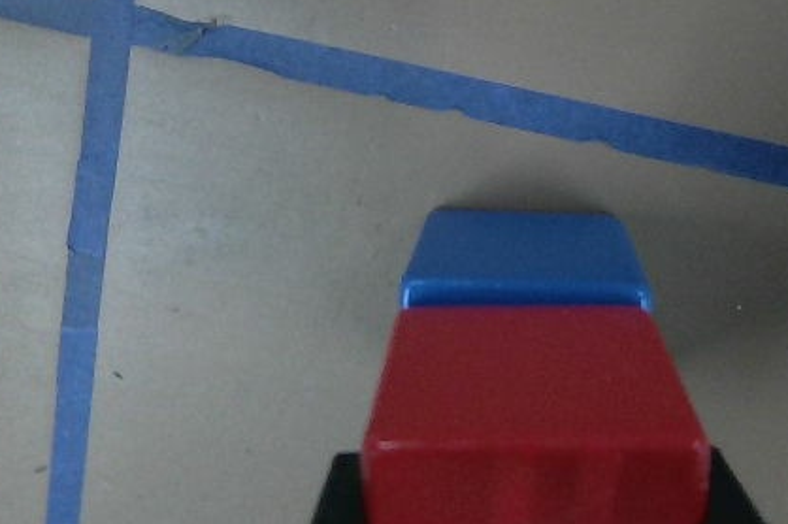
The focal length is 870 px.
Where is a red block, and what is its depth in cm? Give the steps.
Pixel: (536, 453)
Endpoints: (364, 470), (707, 470)
Size in pixels = 707 - 364 = 343 px
Physical size ≈ 5.3 cm
Depth = focal length × physical size / size in pixels = 870 × 5.3 / 343 = 13.4 cm
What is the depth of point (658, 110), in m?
0.208
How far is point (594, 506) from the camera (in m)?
0.135
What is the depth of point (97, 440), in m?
0.244
